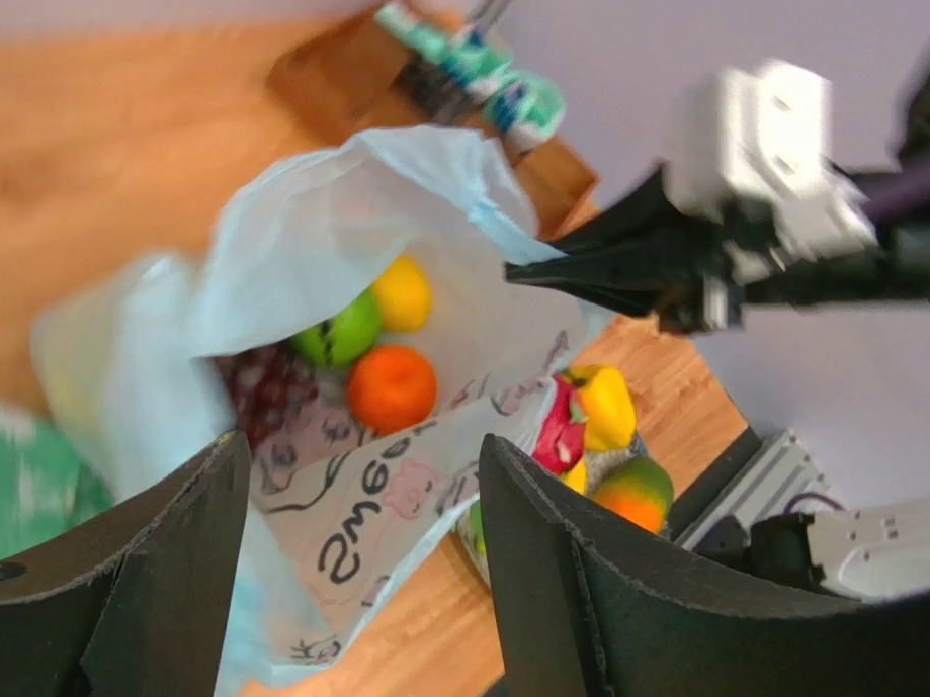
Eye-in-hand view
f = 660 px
What is the projected distance from the fingertips to the green fruit at (x=342, y=336) along the approach direction? In centimeters, please. Leave out the unit. Answer: 26.6
Under 60 cm from my fingertips to the yellow fruit at (x=405, y=314)? Write 1 for yes and 0 for no. Answer: 1
Is the green fruit at (x=342, y=336) leftward or rightward of the gripper? Answer: left
